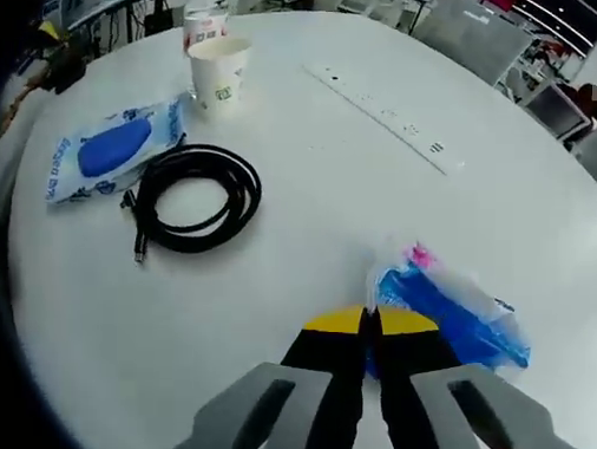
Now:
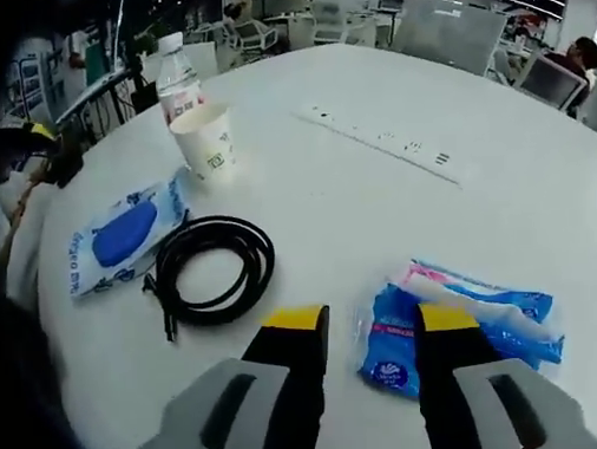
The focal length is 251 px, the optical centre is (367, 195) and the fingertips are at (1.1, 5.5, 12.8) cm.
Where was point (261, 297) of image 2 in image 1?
[239, 233]
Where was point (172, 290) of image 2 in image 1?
[151, 210]
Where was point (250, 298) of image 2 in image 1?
[228, 232]
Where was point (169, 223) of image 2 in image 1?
[162, 144]
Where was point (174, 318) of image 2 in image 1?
[146, 238]
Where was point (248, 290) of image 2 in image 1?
[227, 223]
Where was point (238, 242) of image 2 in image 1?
[227, 176]
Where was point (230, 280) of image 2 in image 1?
[211, 211]
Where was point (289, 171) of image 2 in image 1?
[291, 121]
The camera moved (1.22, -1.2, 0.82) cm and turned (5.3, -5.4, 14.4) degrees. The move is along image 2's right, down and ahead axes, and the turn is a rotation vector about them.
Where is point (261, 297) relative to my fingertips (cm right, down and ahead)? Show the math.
Same point in image 1: (239, 233)
Lens distortion: too large to triangulate
Estimated depth ≈ 17.4 cm
Right of the camera ≈ -8.4 cm
Down from the camera ≈ 8.1 cm
Offset = (right, down, depth) - fingertips = (-8.4, 8.1, 17.4) - (1.1, 5.5, 12.8) = (-9.5, 2.6, 4.6) cm
Between the fingers? no
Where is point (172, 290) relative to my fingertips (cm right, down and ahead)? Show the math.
Same point in image 1: (151, 210)
Lens distortion: too large to triangulate
Estimated depth ≈ 14.9 cm
Right of the camera ≈ -16.1 cm
Down from the camera ≈ 7.8 cm
Offset = (right, down, depth) - fingertips = (-16.1, 7.8, 14.9) - (1.1, 5.5, 12.8) = (-17.2, 2.3, 2.1) cm
Between the fingers? no
